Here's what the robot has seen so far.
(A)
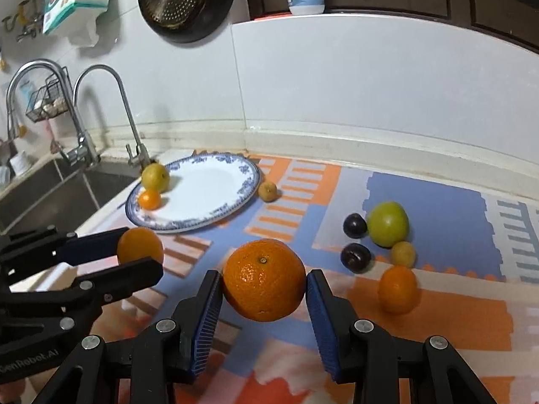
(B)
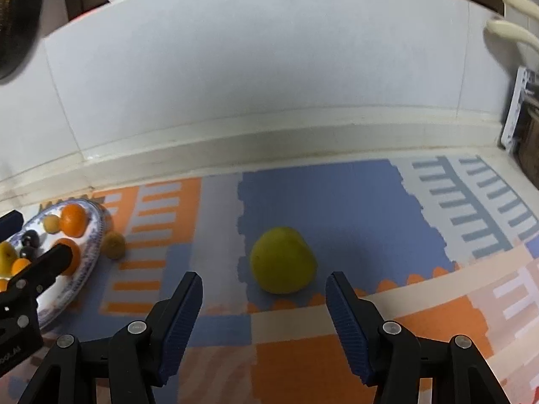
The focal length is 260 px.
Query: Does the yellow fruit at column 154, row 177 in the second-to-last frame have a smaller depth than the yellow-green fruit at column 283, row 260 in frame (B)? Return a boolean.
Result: false
